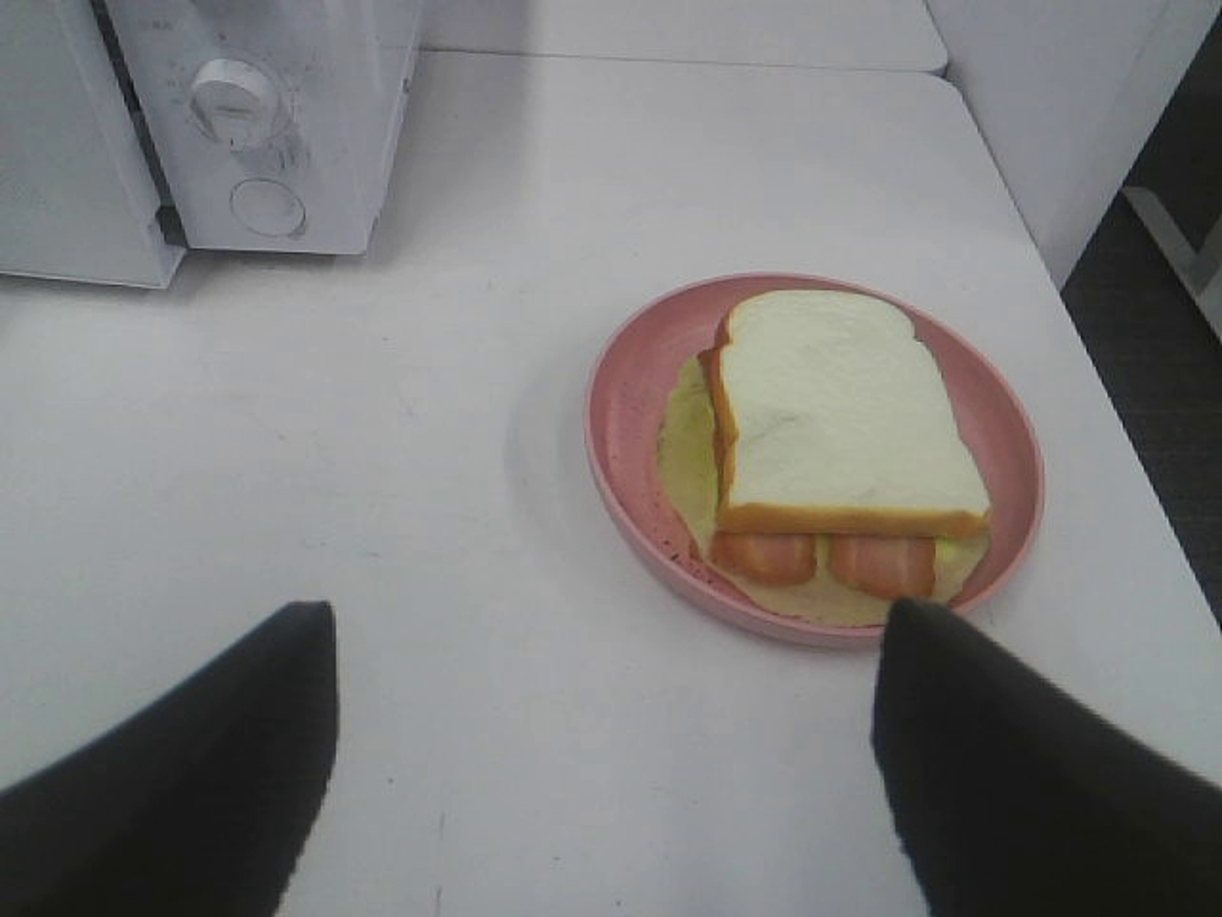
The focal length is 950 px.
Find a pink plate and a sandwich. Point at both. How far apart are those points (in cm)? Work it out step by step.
Pink plate: at (646, 352), depth ~ 47.4 cm
Sandwich: at (825, 486), depth ~ 38.3 cm
Difference across the image ~ 9.1 cm
Depth difference = 47.4 - 38.3 = 9.1 cm
Straight-line distance = sqrt(difference across the image**2 + depth difference**2) = sqrt(9.1**2 + 9.1**2) = 12.9 cm
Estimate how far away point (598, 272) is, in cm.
54.3
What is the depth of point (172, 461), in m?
0.441
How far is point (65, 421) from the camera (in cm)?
45.2
